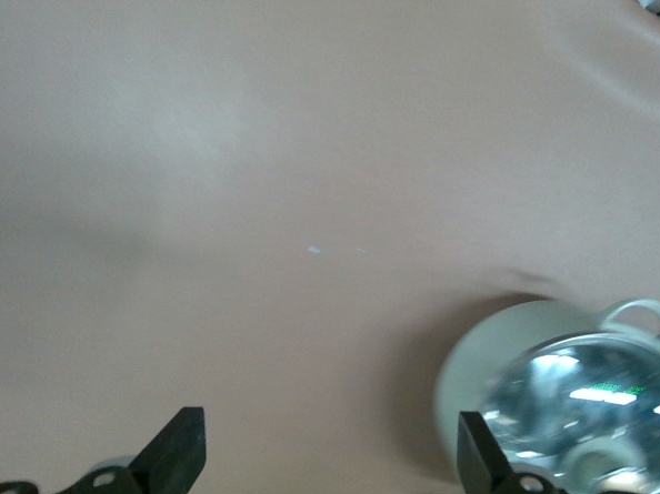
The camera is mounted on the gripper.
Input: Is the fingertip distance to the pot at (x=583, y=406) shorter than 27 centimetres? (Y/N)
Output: N
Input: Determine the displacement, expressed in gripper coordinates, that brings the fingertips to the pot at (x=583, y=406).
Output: 24.0 centimetres to the right, 10.1 centimetres down, 26.7 centimetres forward
